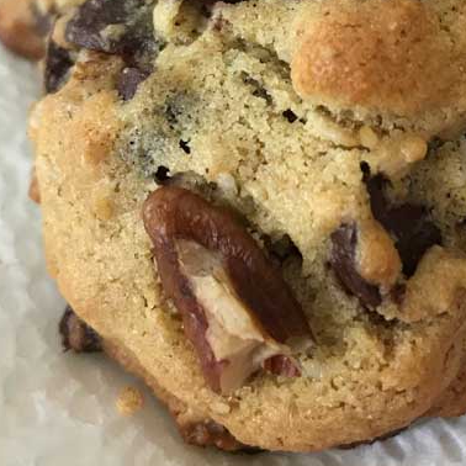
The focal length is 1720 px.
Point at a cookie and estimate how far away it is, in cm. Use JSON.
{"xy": [342, 138], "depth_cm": 17.7}
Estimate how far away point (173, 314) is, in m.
0.180
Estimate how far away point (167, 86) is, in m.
0.185
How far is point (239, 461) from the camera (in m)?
0.187
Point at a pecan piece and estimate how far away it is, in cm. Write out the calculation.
Location: (221, 286)
Edges: (162, 188), (282, 372)
Span in the image = √((282 − 162)² + (372 − 188)²) = 220 px
True span ≈ 2.2 cm
Depth = focal length × true span / span in the image = 1720 × 2.2 / 220 = 17.2 cm
